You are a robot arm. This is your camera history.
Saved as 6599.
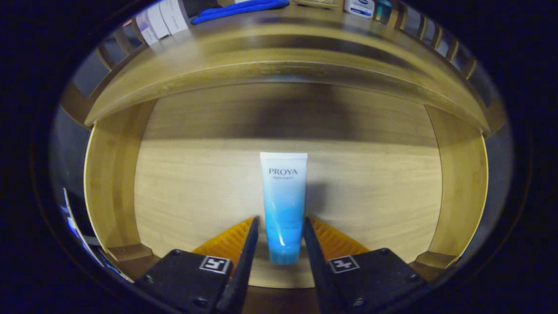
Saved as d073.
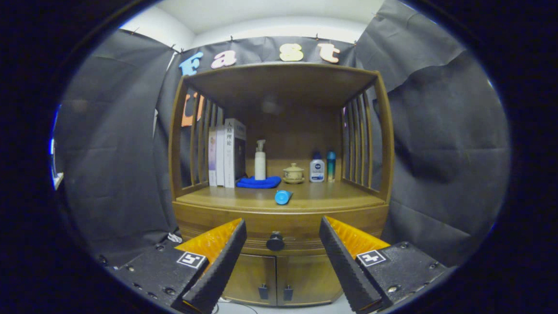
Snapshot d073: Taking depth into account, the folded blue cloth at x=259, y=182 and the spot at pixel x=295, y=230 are 254 mm apart.
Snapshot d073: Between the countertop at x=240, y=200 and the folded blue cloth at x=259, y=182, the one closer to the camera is the countertop.
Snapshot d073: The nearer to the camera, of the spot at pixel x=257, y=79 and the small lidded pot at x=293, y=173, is the spot at pixel x=257, y=79.
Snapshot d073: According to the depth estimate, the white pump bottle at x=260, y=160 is 611 mm from the camera.
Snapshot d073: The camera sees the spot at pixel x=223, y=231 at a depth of 112 mm.
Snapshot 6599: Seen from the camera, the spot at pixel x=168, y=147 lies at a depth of 164 mm.
